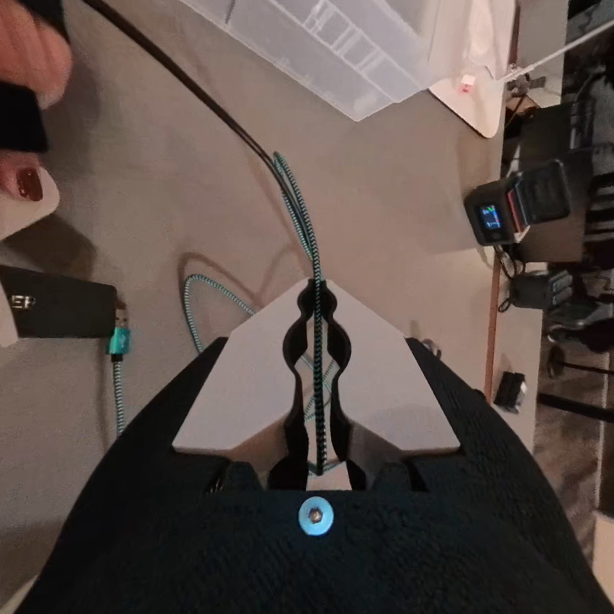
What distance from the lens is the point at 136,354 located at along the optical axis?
0.21 m

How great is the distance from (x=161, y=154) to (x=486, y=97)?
1.394 feet

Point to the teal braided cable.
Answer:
(317,357)

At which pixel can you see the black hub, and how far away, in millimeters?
(62, 307), 158 millimeters

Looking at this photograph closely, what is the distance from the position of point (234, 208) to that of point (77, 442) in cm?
19.1

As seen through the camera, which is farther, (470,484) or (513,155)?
(513,155)

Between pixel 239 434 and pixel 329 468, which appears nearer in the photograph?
pixel 239 434

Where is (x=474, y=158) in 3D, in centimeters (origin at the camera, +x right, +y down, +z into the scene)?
(22.7, -19.9, 39.5)

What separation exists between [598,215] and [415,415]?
7.059ft

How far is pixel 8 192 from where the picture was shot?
0.13 m

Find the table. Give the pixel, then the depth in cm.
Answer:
(201, 191), 22.6 cm

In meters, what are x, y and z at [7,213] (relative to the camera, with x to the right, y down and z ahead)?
(-0.122, -0.038, 0.128)

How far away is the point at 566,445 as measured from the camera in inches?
94.64

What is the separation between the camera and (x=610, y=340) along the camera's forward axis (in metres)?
1.59

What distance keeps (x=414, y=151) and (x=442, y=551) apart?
0.38 metres

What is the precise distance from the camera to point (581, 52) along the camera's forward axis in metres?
1.76

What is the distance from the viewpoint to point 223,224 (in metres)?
0.23

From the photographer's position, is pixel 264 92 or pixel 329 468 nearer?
pixel 264 92

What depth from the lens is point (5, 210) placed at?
0.13 metres

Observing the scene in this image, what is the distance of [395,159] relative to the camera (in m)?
0.32
